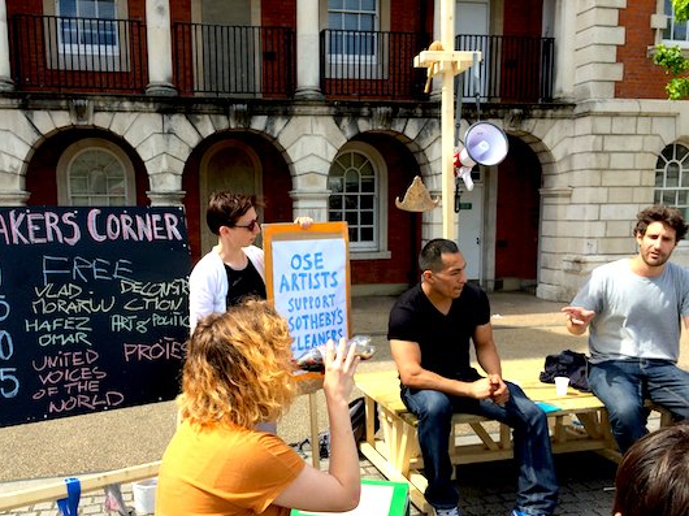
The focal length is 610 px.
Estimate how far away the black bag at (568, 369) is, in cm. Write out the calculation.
Endpoints: (540, 373), (587, 373)
Actual span ≈ 32.7 cm
Span in pixels = 587 - 540 = 47 px
Depth = focal length × actual span / span in pixels = 610 × 32.7 / 47 = 424.4 cm
